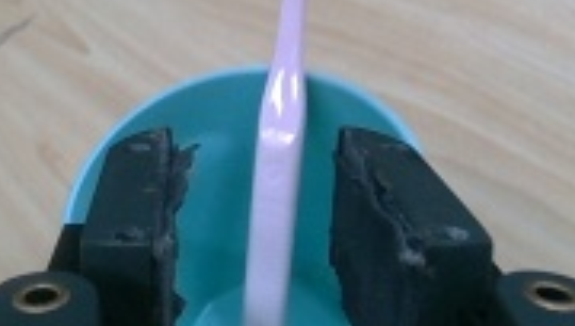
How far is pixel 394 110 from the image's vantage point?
1.008ft

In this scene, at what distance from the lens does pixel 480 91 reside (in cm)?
30.9

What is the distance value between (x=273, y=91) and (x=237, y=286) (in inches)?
3.87

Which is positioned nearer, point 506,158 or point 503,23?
point 506,158

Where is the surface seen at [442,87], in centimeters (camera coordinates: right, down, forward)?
(6.6, -3.3, 31.2)

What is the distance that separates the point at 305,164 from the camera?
0.209m

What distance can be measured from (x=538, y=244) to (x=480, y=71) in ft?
0.287

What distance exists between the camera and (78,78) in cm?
34.3

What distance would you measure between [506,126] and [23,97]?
226 mm

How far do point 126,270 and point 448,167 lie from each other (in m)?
0.227

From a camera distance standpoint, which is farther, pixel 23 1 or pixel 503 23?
pixel 23 1

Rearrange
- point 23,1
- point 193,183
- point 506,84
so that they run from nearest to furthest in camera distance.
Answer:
1. point 193,183
2. point 506,84
3. point 23,1

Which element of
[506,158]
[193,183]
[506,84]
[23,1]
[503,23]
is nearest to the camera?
[193,183]

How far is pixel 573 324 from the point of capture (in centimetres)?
6.9

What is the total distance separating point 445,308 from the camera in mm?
79

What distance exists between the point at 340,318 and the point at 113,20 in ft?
0.690

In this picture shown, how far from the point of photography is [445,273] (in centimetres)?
7.8

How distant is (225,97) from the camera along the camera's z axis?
197mm

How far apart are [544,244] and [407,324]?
197 mm

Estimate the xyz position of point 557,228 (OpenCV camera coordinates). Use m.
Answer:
(0.096, 0.023, 0.265)

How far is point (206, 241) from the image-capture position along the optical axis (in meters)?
0.228

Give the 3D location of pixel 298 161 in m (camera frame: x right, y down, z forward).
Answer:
(0.002, 0.000, 0.184)
